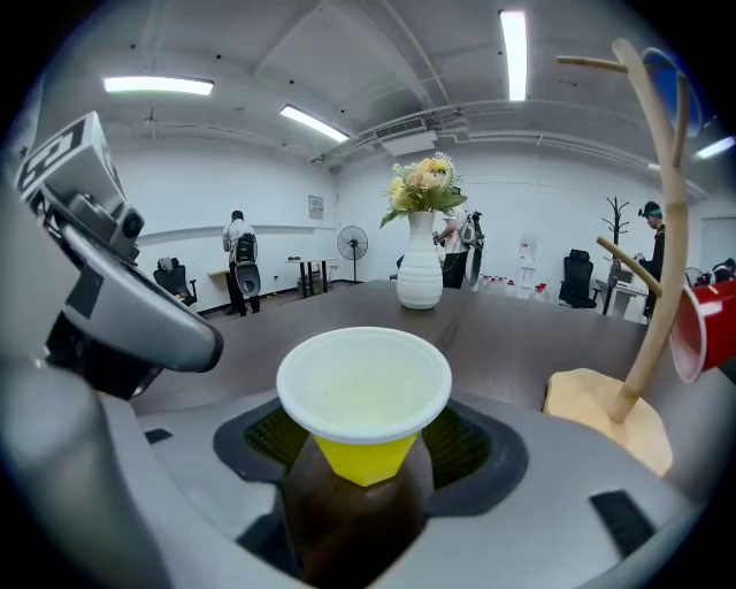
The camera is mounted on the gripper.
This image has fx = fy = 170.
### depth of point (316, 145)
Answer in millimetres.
2692 millimetres

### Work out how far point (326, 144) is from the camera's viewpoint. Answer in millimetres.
2676 millimetres

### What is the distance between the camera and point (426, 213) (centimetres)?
29.9 centimetres

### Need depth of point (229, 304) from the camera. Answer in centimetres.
254.3 centimetres

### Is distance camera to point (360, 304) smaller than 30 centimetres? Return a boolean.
false

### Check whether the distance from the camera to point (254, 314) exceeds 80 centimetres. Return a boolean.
false

